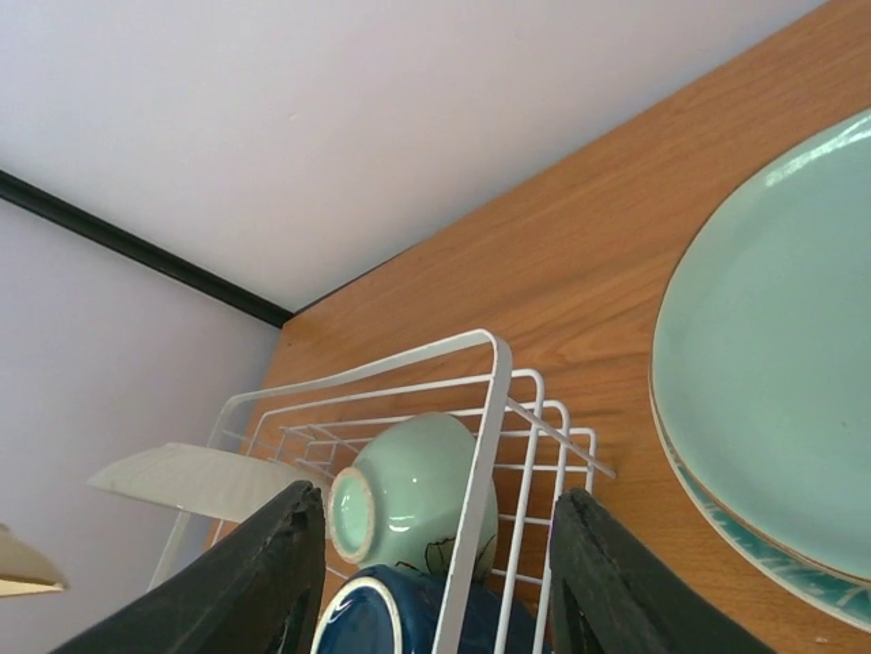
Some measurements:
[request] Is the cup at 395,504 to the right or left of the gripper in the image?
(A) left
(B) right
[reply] A
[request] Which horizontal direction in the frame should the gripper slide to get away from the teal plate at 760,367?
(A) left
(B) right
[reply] A
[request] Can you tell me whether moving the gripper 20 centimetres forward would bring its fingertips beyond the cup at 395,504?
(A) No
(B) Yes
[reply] B
